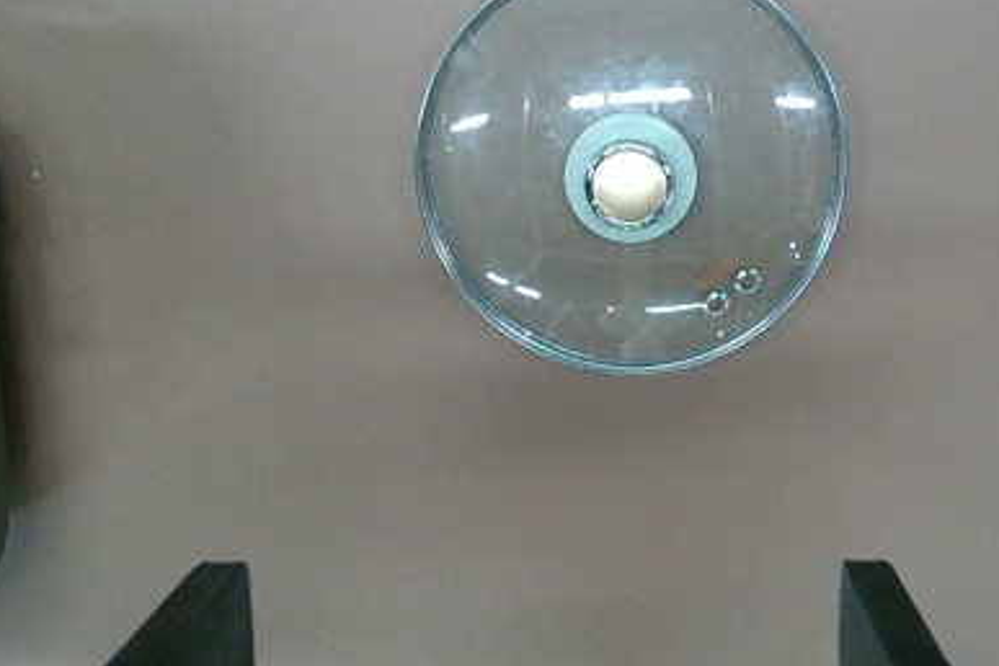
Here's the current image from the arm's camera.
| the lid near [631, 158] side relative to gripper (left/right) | right |
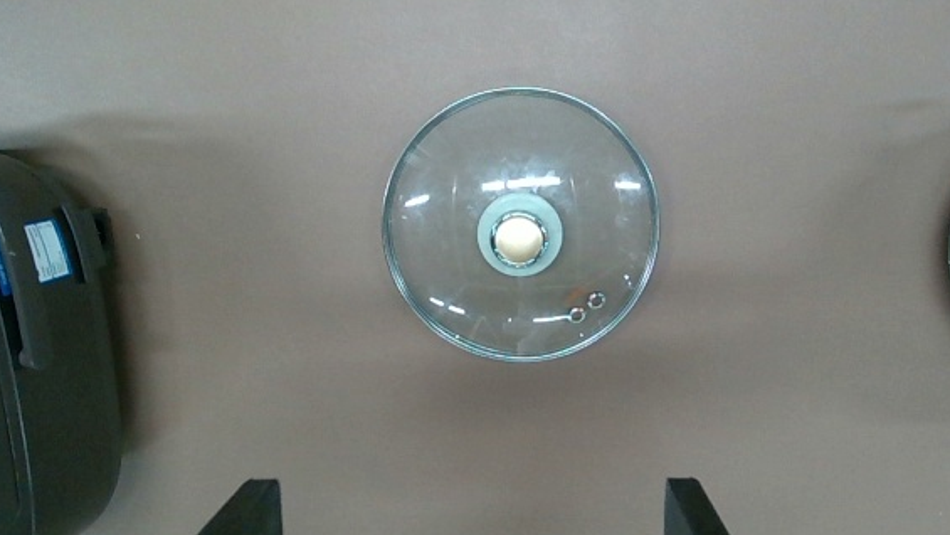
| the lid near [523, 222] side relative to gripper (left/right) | right |
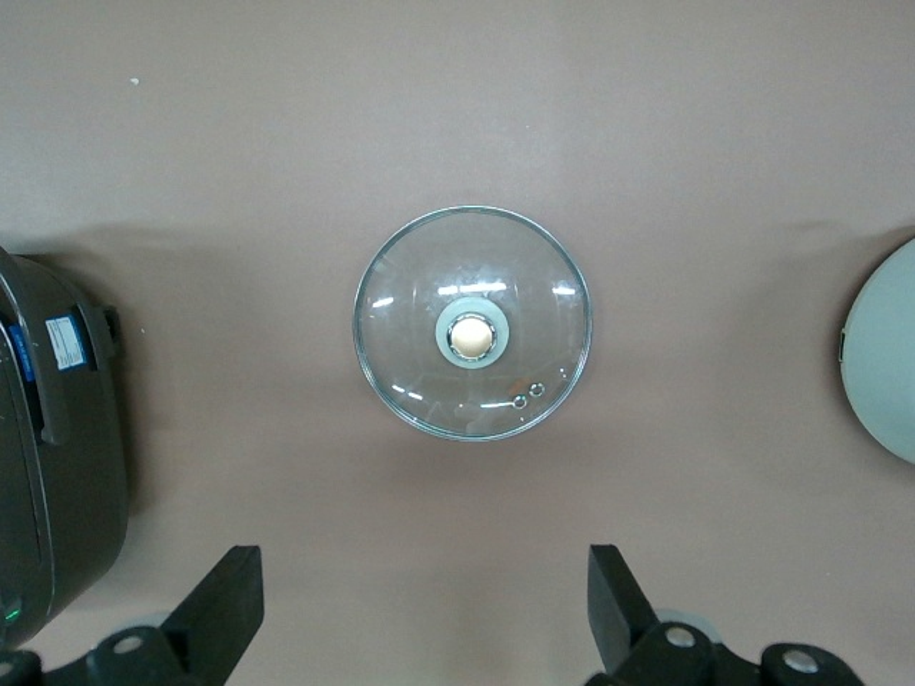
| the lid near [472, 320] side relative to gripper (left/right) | right |
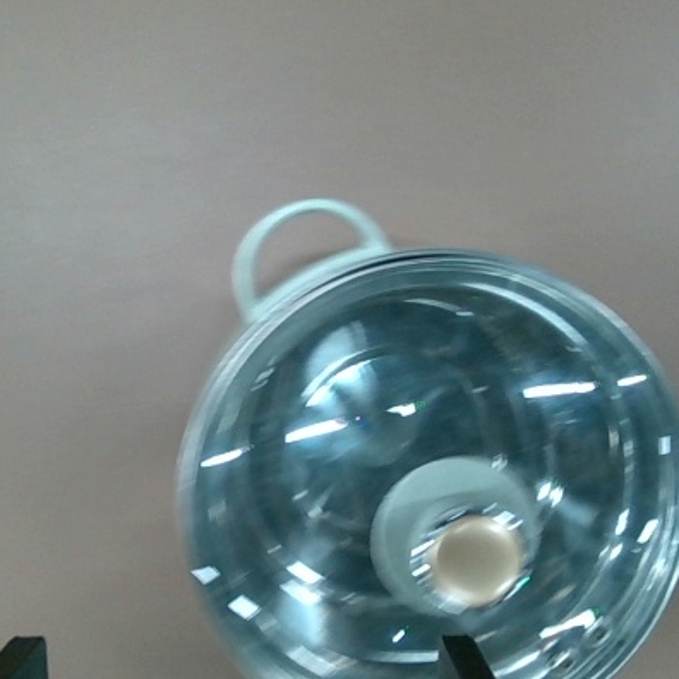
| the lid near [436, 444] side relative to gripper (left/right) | right |
